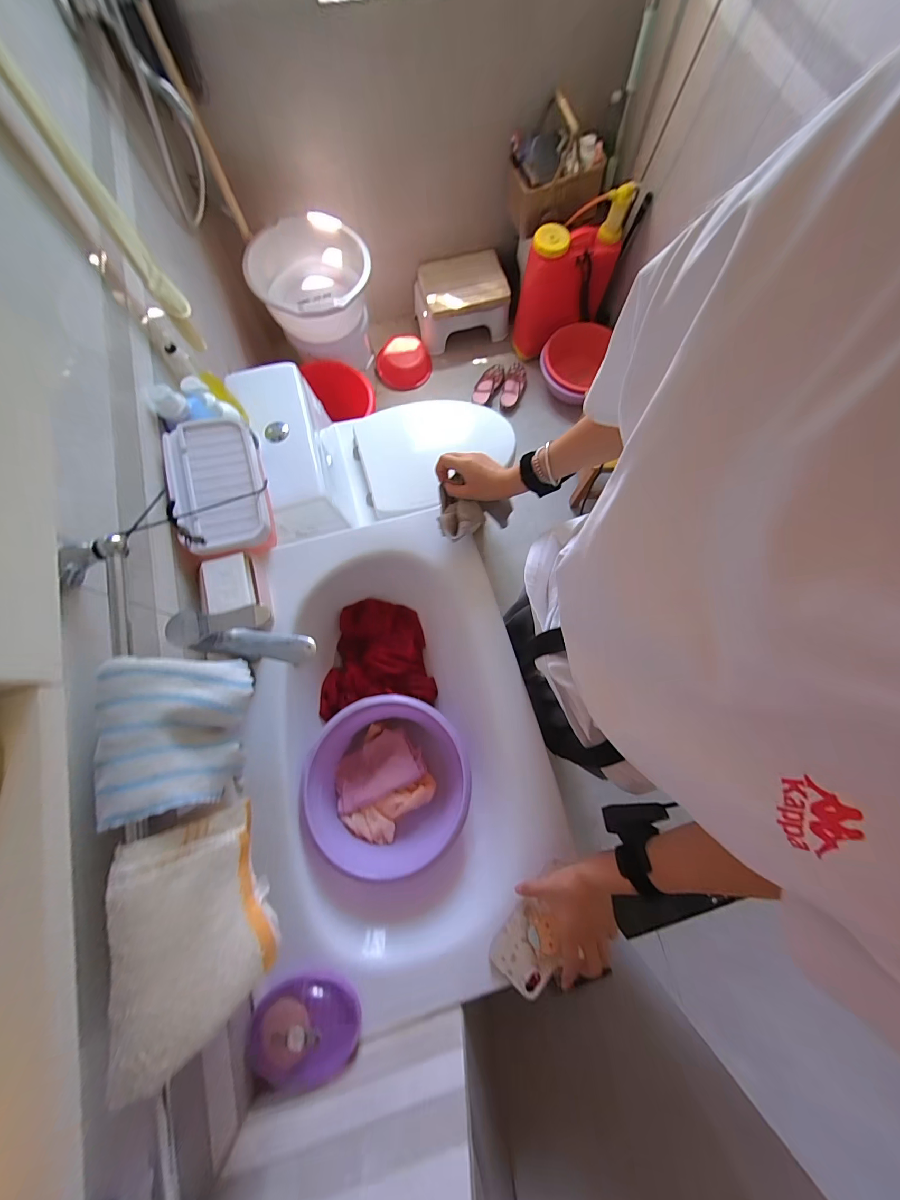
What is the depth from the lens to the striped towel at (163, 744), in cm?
37.3
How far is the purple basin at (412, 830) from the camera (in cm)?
61.8
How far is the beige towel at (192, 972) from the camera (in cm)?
35.0
